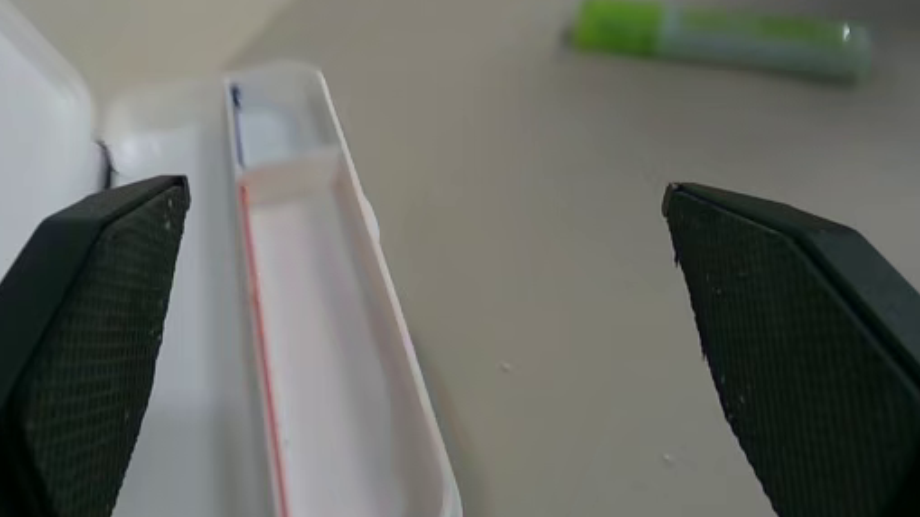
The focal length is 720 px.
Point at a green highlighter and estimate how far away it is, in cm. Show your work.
Location: (622, 26)
Edges: (577, 19), (869, 55)
Apparent span = √((869 - 577)² + (55 - 19)²) = 294 px
Actual span ≈ 10.5 cm
Depth = focal length × actual span / apparent span = 720 × 10.5 / 294 = 25.7 cm
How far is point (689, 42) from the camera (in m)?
0.270
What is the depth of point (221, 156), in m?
0.241
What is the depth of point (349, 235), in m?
0.210
